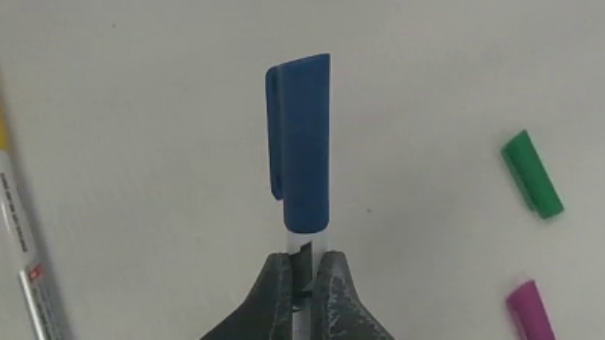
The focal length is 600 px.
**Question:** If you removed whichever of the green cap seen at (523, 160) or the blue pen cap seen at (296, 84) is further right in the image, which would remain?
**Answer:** the blue pen cap

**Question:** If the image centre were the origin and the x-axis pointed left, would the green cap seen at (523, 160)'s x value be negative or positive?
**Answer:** negative

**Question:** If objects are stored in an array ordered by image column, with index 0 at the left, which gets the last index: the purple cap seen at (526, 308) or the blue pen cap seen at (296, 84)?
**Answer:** the purple cap

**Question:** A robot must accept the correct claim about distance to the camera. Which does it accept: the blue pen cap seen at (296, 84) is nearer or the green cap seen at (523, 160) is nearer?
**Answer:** the blue pen cap is nearer

